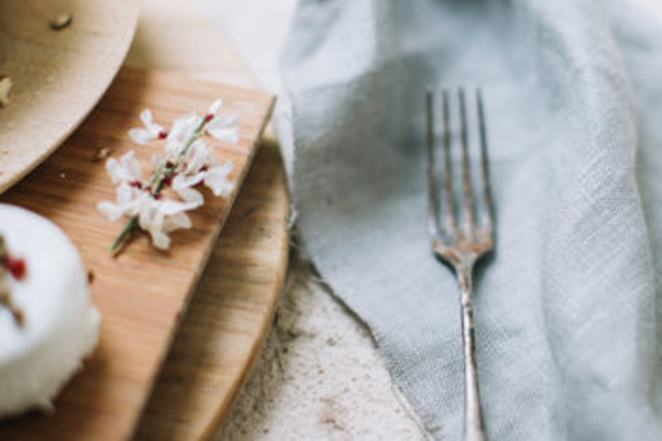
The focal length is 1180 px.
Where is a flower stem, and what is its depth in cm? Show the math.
Pixel: (158, 185)
Edges: (111, 255), (206, 114)
Span in the image = √((206 − 111)² + (255 − 114)²) = 170 px
True span ≈ 5.5 cm
Depth = focal length × true span ÷ span in the image = 1180 × 5.5 ÷ 170 = 38.2 cm
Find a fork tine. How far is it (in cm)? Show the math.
Pixel: (431, 167)
Edges: (429, 88), (434, 234)
Span in the image = √((434 − 429)² + (234 − 88)²) = 146 px
True span ≈ 5.3 cm
Depth = focal length × true span ÷ span in the image = 1180 × 5.3 ÷ 146 = 42.8 cm
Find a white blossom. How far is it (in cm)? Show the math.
Pixel: (171, 174)
Edges: (113, 251), (227, 114)
Span in the image = √((227 − 113)² + (251 − 114)²) = 178 px
True span ≈ 5.8 cm
Depth = focal length × true span ÷ span in the image = 1180 × 5.8 ÷ 178 = 38.4 cm
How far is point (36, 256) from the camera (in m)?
0.336
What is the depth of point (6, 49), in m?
0.414
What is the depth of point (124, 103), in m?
0.416
